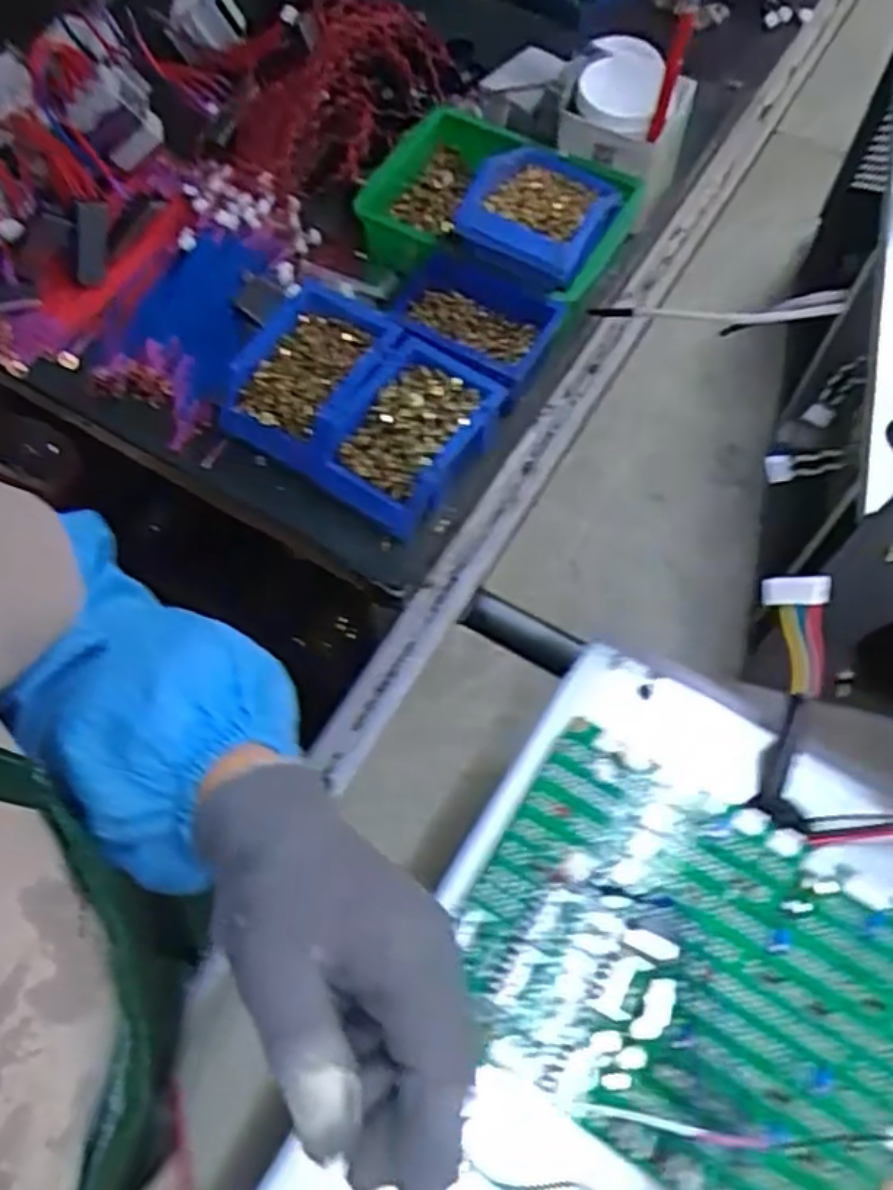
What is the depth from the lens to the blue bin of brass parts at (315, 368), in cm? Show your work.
Edges: (352, 299), (252, 448)
Physical size across the line of sight ~ 16.3 cm
Size in the image = sqrt((352 - 252)**2 + (448 - 299)**2) = 179 px
Focal length ~ 880 px
Distance = focal length * physical size / size in the image = 880 * 16.3 / 179 = 80.1 cm
